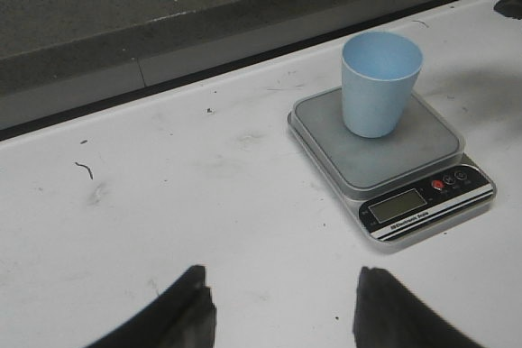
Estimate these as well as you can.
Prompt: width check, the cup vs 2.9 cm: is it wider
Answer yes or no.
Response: yes

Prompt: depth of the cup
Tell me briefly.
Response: The depth is 44.2 cm.

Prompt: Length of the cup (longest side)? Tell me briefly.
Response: It's about 9.9 cm long.

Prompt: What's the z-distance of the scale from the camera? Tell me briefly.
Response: The camera is 43.7 cm from the scale.

